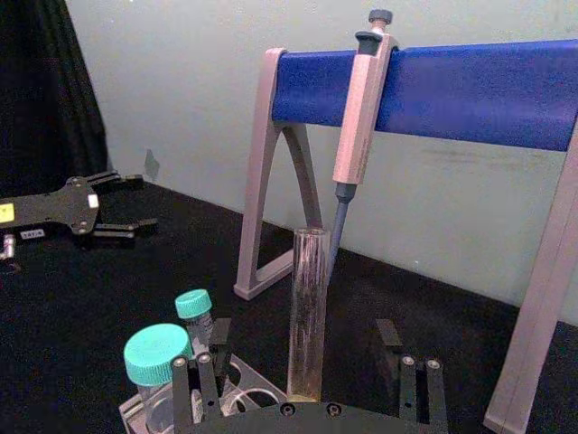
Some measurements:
The test tube rack @ (245, 381) has a depth from the camera of 9 in.
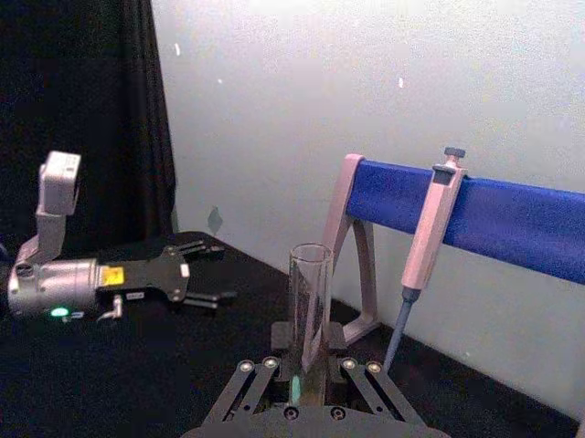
The tube @ (310, 307) has a depth from the camera of 5 in.
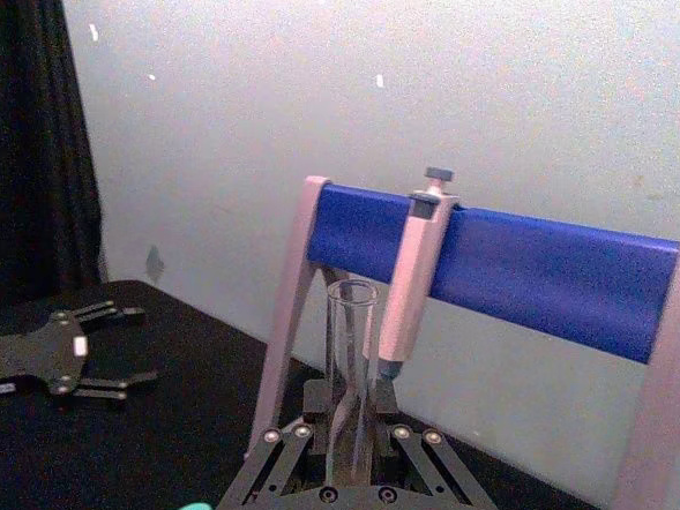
The spot at pixel (311, 38) has a depth from the camera of 20 in.
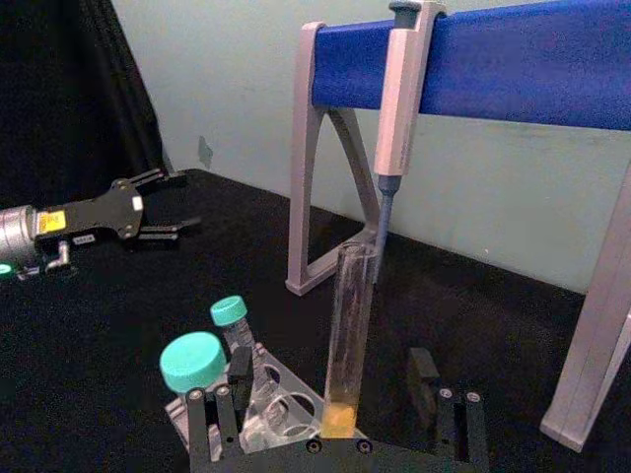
The test tube @ (350, 315) has a depth from the camera of 7 in.
